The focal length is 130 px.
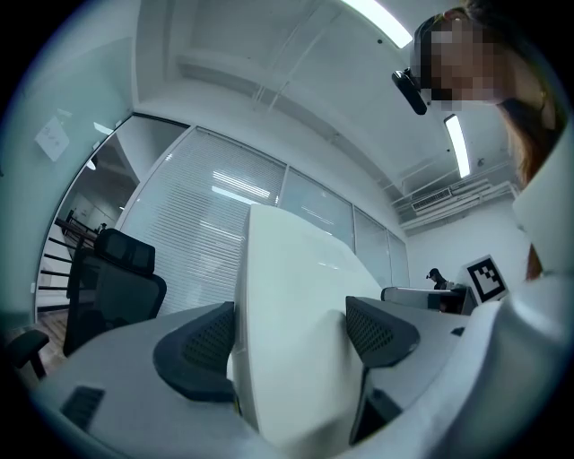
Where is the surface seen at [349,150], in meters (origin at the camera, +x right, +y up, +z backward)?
(1.006, 1.328, -1.944)

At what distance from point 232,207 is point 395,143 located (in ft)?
7.786

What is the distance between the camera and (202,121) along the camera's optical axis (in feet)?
3.114

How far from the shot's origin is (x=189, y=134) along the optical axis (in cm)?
87.9

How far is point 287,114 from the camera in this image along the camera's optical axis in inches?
64.06

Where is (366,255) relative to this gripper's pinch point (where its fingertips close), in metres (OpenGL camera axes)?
(0.916, -0.256, -1.357)

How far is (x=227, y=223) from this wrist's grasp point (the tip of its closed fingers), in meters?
0.888

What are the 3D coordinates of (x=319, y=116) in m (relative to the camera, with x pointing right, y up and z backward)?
(0.414, 1.511, -1.471)

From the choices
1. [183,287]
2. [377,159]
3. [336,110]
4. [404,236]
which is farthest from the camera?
[404,236]

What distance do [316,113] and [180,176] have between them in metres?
1.745

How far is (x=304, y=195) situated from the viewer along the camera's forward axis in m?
1.299

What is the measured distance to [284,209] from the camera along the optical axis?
1.144 metres

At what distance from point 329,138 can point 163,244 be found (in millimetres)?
2423

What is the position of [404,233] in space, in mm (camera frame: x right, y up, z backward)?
(2480, -75, -2394)

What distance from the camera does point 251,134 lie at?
1.191m

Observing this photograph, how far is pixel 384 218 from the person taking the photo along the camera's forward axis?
2.045 meters

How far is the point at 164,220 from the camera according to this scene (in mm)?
671

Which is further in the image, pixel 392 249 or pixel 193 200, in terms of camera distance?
pixel 392 249

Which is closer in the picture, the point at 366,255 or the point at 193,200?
the point at 193,200

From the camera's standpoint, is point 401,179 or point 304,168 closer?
point 304,168

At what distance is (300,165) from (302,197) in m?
0.404

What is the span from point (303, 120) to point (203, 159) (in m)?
1.603

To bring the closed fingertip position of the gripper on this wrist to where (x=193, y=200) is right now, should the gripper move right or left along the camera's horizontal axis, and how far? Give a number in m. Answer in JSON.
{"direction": "left", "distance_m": 0.660}

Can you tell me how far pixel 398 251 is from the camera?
79.37 inches

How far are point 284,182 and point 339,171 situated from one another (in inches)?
38.30

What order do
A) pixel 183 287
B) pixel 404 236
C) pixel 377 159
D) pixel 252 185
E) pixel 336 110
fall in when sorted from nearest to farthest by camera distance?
pixel 183 287 < pixel 252 185 < pixel 336 110 < pixel 377 159 < pixel 404 236

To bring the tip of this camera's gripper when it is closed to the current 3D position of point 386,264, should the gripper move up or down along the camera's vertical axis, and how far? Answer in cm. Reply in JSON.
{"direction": "down", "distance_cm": 43.4}
